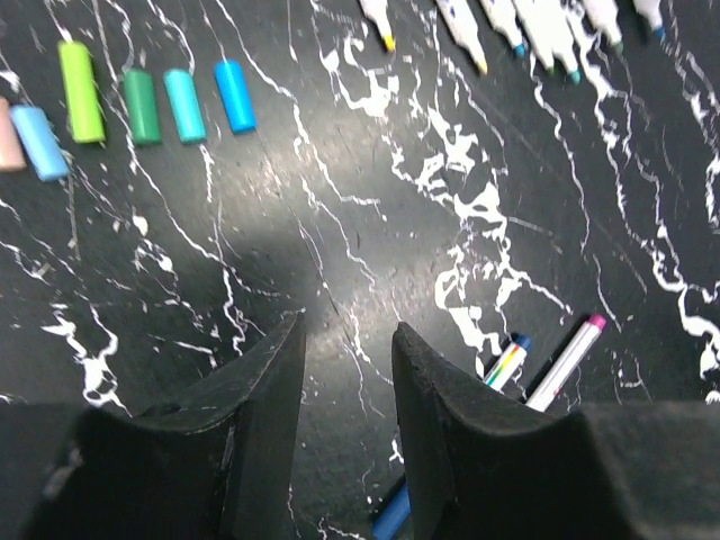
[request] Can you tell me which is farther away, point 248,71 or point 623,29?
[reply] Point 623,29
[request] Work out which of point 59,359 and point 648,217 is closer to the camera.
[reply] Point 59,359
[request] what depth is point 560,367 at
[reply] Around 259 mm
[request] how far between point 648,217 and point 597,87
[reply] Around 86 mm
